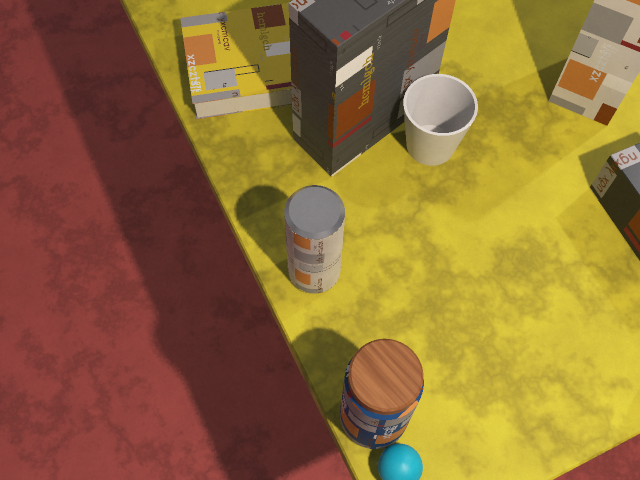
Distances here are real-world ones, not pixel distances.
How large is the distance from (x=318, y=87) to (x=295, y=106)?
77 millimetres

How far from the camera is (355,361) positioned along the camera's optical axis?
63.0cm

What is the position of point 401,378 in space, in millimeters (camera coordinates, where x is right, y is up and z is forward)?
(63, -107, 624)

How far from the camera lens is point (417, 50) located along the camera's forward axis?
0.78 m

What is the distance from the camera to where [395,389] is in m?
0.62

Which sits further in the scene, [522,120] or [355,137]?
[522,120]

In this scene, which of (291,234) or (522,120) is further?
(522,120)

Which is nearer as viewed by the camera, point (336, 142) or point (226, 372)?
point (336, 142)

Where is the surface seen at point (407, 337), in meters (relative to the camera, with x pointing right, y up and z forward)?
(0.086, -0.095, 0.787)

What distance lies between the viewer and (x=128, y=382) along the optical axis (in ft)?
4.96

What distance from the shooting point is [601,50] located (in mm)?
808

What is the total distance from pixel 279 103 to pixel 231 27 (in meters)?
0.10

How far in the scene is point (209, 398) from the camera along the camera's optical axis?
150.1 cm

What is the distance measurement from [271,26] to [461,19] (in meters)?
0.23

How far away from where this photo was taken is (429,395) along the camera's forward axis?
0.76 m

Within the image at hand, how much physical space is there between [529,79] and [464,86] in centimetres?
13.7

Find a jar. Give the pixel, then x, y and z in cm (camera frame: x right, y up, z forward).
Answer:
[380, 393], at (4.7, -11.8, 61.9)

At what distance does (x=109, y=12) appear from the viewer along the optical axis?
189.4 cm

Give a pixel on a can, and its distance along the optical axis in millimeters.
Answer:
(314, 238), 688 millimeters
